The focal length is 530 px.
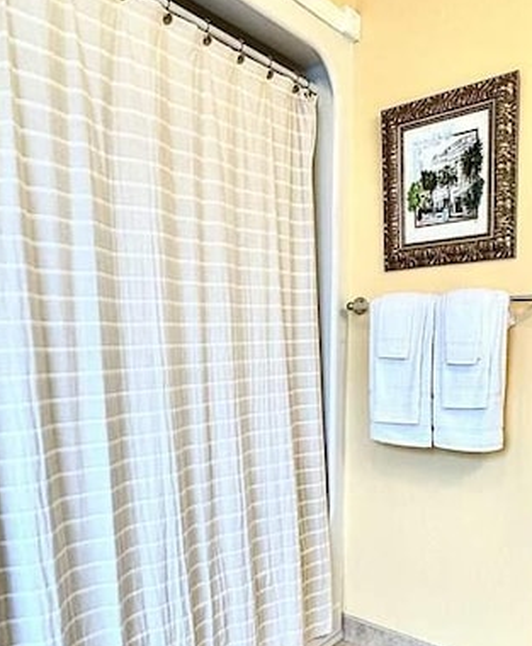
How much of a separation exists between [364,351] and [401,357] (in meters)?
0.23

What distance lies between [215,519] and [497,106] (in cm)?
141

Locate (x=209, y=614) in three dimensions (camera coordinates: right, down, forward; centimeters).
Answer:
(-15, 79, 141)

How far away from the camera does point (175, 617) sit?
1299mm

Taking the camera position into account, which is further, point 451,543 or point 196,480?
point 451,543

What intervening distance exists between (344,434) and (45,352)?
113cm

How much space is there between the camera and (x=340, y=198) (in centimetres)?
183

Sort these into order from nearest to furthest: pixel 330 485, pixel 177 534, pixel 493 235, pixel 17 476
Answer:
pixel 17 476 < pixel 177 534 < pixel 493 235 < pixel 330 485

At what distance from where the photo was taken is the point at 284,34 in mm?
1636

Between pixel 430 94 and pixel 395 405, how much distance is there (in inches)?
38.7

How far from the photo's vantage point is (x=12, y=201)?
1027mm

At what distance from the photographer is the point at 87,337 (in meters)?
1.14

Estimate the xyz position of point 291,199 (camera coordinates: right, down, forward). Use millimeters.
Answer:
(84, -386, 1698)

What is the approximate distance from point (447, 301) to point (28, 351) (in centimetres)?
113

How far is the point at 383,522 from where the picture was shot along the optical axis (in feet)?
5.95

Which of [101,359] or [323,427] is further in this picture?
[323,427]

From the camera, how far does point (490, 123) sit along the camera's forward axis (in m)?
1.55

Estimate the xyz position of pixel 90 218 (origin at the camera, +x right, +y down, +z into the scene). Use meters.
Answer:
(-0.37, -0.22, 1.15)

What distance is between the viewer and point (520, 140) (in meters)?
1.51

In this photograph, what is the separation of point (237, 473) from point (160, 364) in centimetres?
40

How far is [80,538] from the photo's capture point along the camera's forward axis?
1128 millimetres

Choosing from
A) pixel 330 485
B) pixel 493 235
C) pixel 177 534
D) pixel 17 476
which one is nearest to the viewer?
pixel 17 476

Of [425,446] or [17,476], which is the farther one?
[425,446]
